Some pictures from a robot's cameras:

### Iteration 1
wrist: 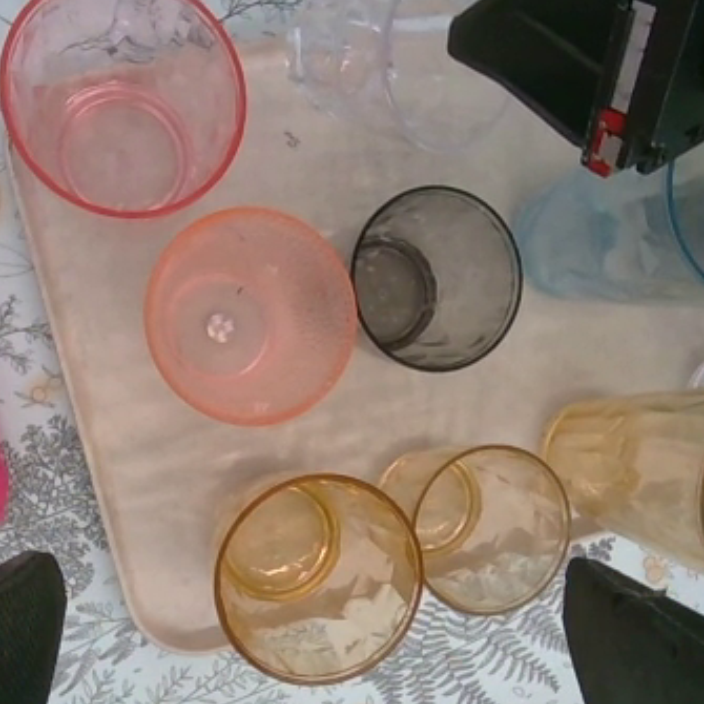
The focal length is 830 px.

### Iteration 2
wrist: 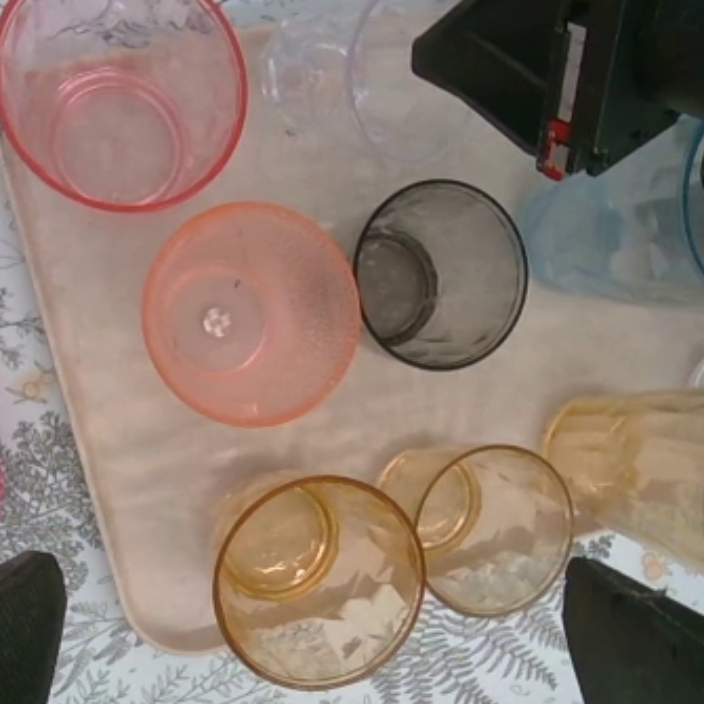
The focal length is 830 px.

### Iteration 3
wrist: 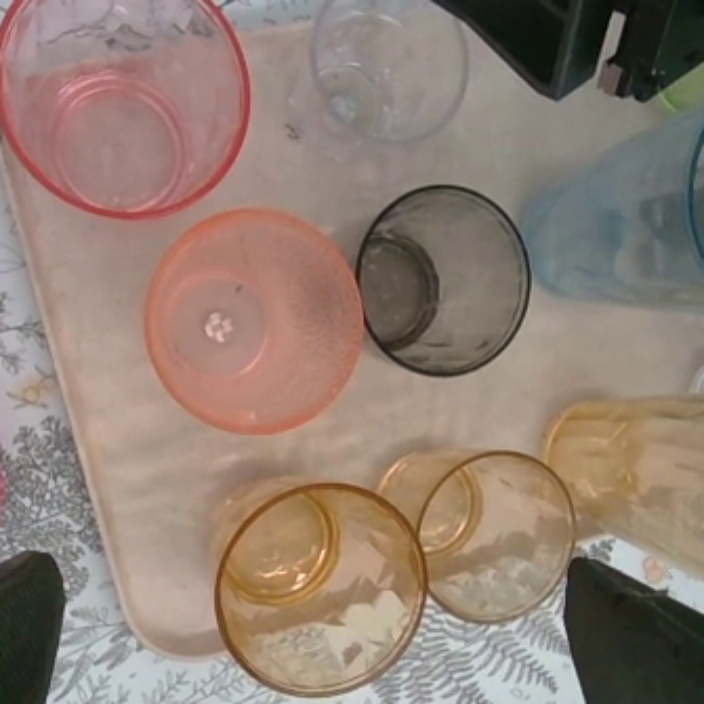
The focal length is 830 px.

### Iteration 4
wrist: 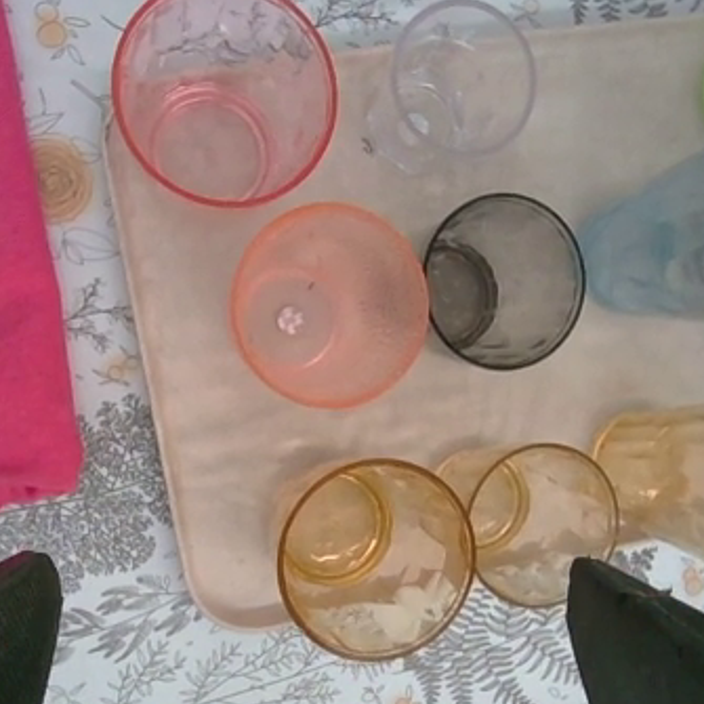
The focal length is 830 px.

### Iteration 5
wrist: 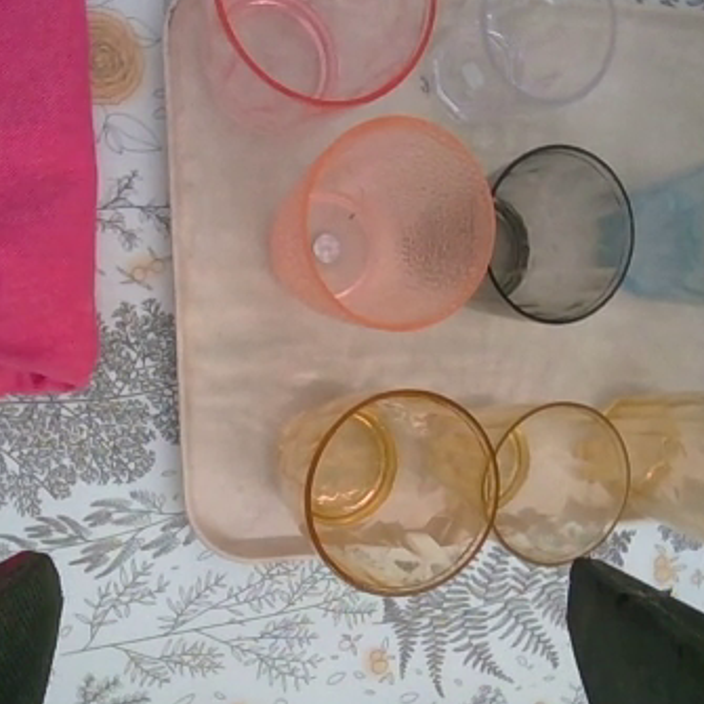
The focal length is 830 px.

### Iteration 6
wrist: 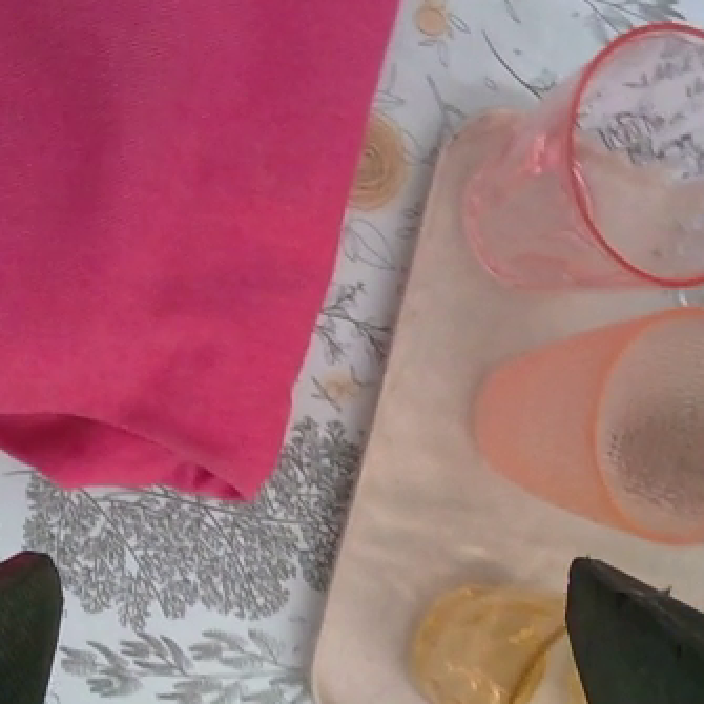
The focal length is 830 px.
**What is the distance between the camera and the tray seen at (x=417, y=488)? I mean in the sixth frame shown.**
13.5 in

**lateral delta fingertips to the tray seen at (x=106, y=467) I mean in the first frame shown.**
3.7 in left

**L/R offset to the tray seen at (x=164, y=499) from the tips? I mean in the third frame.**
2.6 in left

